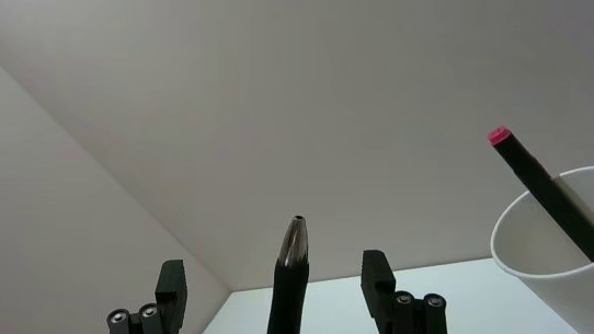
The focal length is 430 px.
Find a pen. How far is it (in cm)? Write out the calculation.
Location: (288, 288)
Edge pixels: (273, 285), (306, 289)
Size in pixels = √((306 − 273)² + (289 − 285)²) = 33 px
Actual size ≈ 1.2 cm
Depth = focal length × actual size / size in pixels = 430 × 1.2 / 33 = 15.6 cm
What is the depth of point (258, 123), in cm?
50.9
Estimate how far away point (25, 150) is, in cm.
75.8
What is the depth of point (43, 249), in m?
0.725
